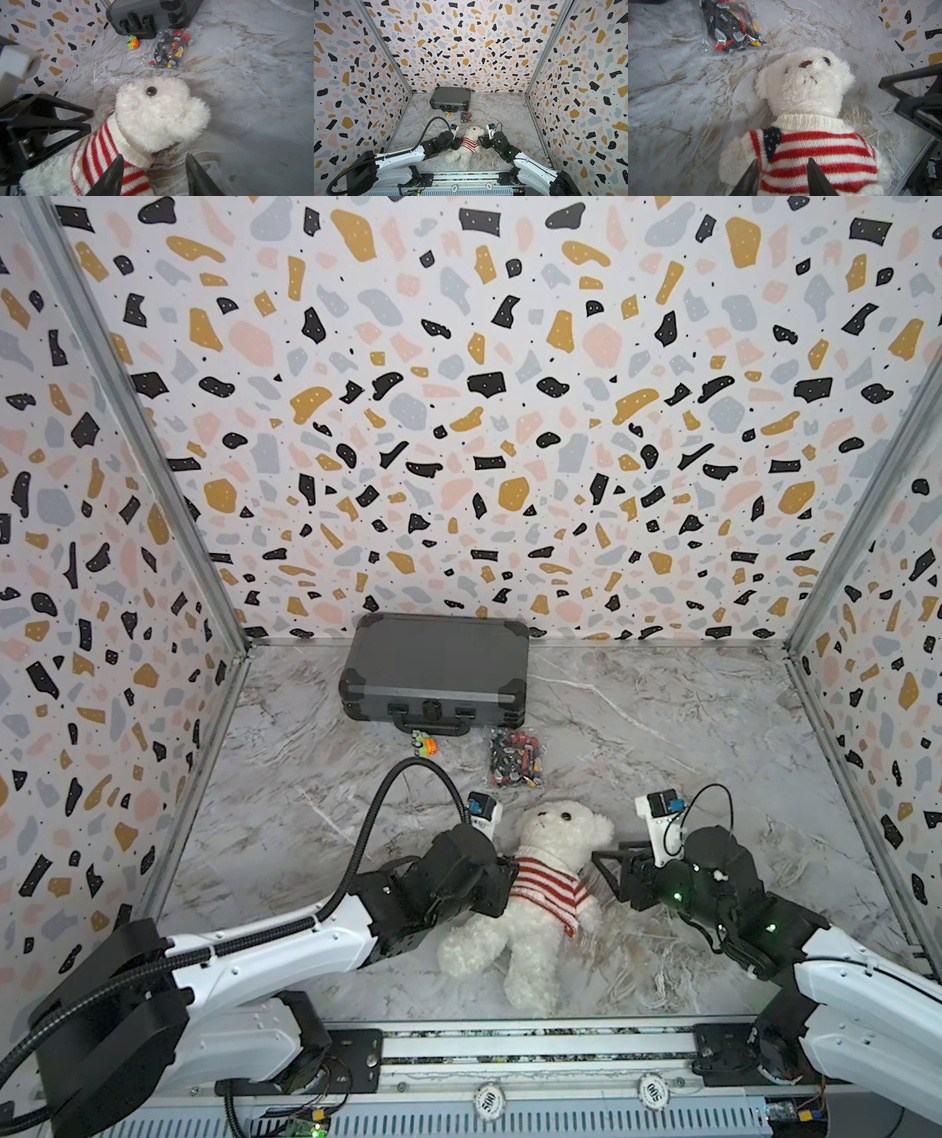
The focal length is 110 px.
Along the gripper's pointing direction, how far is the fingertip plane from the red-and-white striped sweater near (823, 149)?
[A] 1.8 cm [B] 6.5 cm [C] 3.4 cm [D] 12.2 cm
[A]
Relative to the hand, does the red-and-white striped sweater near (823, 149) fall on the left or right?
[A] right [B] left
[A]
